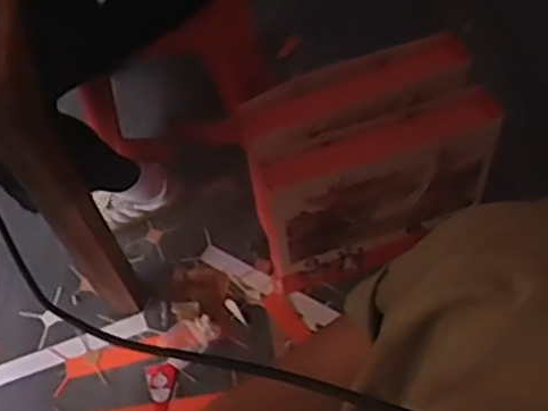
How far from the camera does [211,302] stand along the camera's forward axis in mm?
1482

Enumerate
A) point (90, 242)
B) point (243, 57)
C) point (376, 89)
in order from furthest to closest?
1. point (243, 57)
2. point (376, 89)
3. point (90, 242)

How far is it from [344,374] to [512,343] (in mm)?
251

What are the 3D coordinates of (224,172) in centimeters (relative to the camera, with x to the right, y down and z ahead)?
(-11.2, -7.5, 167.5)

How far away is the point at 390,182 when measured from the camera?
4.192ft

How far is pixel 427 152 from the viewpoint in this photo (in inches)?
50.77

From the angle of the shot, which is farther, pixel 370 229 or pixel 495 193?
pixel 495 193

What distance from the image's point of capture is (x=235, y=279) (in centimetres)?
150.1

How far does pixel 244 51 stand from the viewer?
4.745 ft

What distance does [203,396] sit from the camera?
1334 mm

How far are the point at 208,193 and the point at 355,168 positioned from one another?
1.782ft

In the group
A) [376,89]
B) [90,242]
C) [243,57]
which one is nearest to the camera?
[90,242]

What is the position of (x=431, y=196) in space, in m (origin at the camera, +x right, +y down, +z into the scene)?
(0.295, -0.016, 1.391)

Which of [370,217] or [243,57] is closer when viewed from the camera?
[370,217]

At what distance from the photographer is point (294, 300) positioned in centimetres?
146.3

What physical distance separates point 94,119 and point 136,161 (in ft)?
0.464

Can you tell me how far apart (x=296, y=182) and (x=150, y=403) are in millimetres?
490

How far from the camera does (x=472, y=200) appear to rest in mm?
1494

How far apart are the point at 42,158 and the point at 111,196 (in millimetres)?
518

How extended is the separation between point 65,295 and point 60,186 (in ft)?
1.760

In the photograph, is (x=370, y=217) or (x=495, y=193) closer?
(x=370, y=217)

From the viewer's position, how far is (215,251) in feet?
5.047

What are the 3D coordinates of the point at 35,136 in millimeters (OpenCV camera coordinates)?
(-301, -87, 942)
